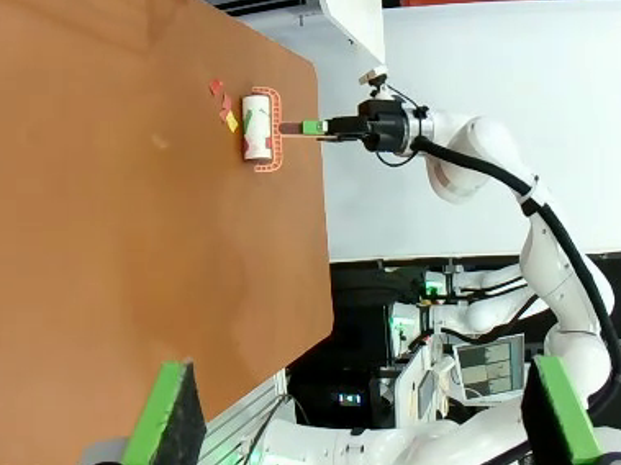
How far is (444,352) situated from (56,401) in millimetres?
2591

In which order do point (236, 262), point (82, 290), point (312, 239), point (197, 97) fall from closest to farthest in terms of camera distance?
point (82, 290), point (197, 97), point (236, 262), point (312, 239)

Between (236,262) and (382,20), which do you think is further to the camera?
(382,20)

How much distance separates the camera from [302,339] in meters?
1.12

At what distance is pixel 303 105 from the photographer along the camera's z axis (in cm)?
116.1

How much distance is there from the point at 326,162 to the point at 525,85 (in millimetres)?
723

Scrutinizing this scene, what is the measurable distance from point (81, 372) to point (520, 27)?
1747 mm

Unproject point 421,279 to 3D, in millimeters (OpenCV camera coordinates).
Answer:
(464, 197, 2453)

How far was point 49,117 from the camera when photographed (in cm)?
52.1

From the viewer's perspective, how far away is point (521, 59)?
1.80 m

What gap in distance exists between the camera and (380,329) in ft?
7.32

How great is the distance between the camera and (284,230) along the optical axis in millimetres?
1059

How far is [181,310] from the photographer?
0.73 m

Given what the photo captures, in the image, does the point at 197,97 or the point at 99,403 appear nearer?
the point at 99,403

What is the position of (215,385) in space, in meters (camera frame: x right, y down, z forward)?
(-0.133, 0.211, 0.796)

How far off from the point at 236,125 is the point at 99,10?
0.34m

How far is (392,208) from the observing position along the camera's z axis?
77.93 inches

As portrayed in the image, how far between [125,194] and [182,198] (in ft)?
0.40

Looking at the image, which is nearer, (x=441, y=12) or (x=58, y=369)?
(x=58, y=369)

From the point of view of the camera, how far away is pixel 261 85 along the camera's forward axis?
97.8cm

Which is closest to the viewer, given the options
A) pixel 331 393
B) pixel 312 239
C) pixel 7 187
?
pixel 7 187

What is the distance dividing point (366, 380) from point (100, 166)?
6.251 ft

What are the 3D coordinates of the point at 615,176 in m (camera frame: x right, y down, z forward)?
(0.973, -0.176, 1.724)
